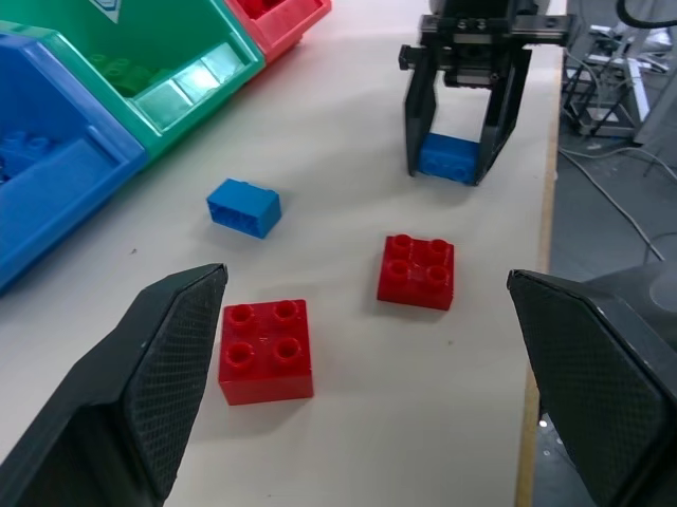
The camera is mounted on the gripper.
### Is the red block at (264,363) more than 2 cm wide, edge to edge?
yes

